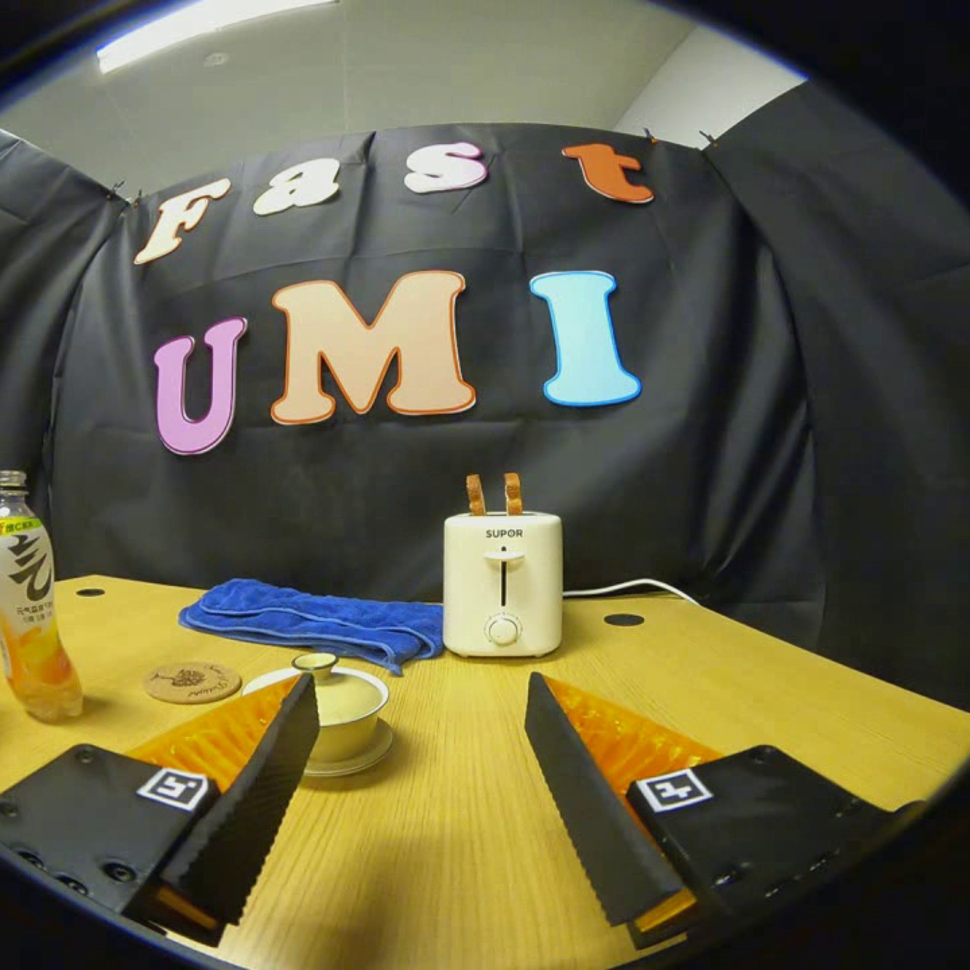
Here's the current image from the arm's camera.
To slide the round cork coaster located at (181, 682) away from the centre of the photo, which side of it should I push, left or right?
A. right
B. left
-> A
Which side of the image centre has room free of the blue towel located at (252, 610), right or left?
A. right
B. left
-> A
